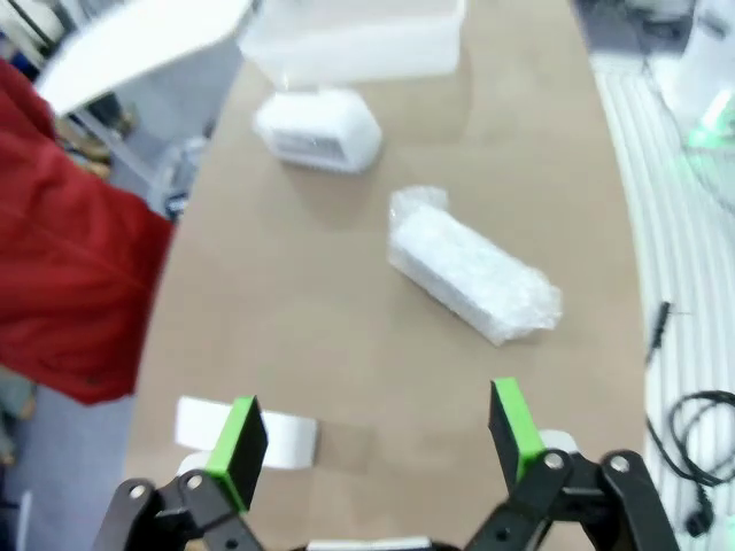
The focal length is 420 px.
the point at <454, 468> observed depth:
36 centimeters
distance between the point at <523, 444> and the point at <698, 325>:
54 centimeters
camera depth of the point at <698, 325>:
45 centimeters
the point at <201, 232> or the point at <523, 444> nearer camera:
the point at <523, 444>
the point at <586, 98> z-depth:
48 centimeters
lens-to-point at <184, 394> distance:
46 centimeters
